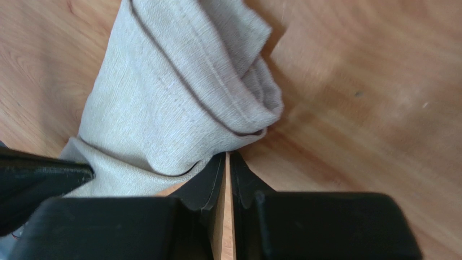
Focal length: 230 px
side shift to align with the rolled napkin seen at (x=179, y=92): left: 1 inch
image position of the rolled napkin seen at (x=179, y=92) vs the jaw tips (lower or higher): higher
